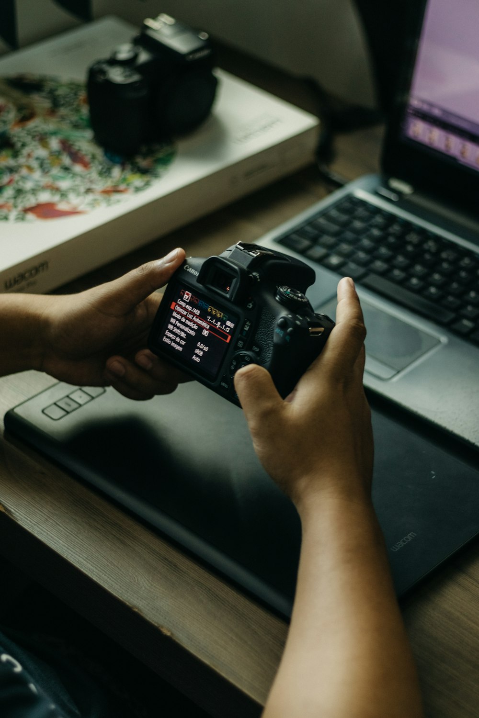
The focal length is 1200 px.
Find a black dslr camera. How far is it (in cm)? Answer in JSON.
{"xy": [240, 318], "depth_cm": 78.7}
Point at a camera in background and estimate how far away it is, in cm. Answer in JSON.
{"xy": [152, 87], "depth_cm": 102.5}
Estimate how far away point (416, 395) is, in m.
0.864
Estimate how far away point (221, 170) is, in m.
1.036
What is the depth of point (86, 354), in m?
0.858
